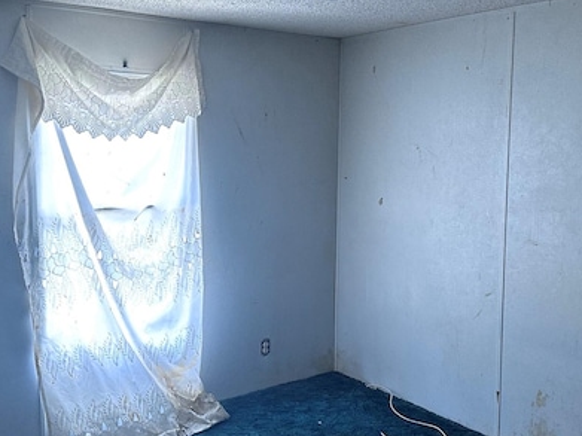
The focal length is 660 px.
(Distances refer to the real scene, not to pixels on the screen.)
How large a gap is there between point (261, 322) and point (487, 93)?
1.85 meters

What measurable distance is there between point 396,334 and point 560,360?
3.44 feet

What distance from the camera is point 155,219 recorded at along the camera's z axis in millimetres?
3451

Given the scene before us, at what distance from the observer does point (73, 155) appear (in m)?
3.19

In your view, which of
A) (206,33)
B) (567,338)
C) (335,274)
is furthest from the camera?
(335,274)

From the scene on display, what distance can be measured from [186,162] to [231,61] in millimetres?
666

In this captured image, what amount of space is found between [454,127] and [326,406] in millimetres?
1722

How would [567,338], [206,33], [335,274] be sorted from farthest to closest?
1. [335,274]
2. [206,33]
3. [567,338]

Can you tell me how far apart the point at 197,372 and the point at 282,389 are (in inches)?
26.4

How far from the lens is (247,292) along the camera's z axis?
13.0 ft

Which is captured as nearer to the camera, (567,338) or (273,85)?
(567,338)

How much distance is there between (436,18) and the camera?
3530 millimetres

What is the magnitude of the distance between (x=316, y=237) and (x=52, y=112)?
1835 mm

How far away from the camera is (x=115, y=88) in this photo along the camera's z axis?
3254mm

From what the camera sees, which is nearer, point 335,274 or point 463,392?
point 463,392

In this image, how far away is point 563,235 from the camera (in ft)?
10.0

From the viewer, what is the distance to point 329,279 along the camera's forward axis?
4336 mm

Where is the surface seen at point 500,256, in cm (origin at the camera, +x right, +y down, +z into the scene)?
(105, 19, 333)

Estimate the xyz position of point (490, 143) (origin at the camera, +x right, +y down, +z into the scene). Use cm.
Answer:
(100, -37, 335)

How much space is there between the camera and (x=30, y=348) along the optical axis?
3169mm

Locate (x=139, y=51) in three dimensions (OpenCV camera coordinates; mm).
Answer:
(-782, -858, 3408)

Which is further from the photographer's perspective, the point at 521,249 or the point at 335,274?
the point at 335,274

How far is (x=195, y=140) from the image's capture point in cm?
357
